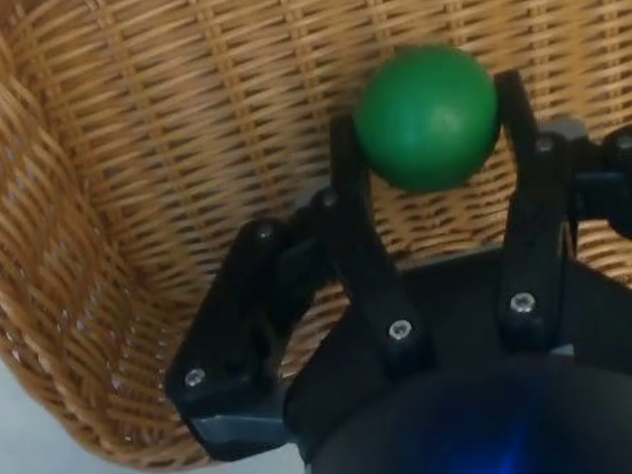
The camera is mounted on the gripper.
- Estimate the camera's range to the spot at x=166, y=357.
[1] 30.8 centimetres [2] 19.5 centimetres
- [1]
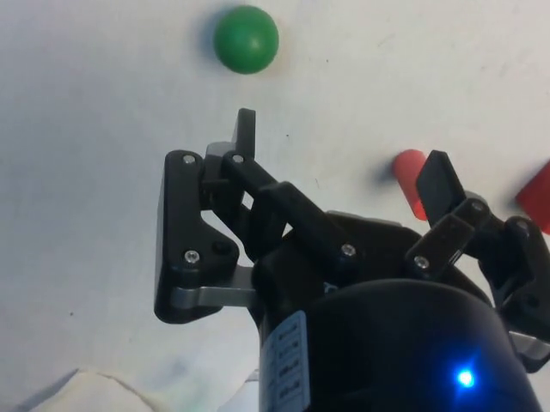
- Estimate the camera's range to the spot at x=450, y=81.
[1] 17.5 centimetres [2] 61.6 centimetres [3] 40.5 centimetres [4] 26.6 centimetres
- [3]
